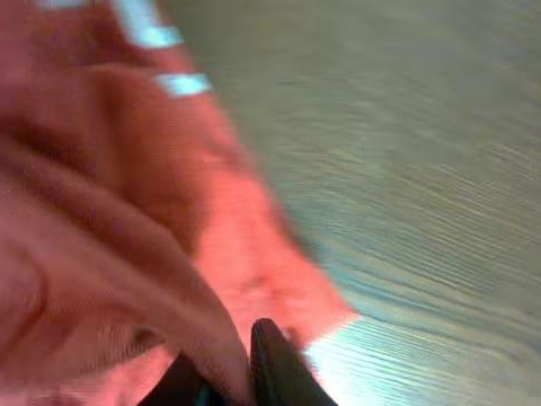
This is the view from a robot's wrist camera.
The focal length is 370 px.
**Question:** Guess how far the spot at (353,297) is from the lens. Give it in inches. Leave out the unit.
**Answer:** 7.2

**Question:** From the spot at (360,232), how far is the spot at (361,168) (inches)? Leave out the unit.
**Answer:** 1.2

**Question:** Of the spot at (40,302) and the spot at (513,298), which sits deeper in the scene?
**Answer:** spot at (513,298)

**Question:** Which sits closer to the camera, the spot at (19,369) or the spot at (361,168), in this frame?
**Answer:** spot at (19,369)

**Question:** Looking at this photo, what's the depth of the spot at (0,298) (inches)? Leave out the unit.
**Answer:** 5.3

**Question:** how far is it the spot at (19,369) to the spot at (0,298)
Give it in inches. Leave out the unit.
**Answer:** 1.1

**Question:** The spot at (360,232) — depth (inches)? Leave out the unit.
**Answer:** 7.1

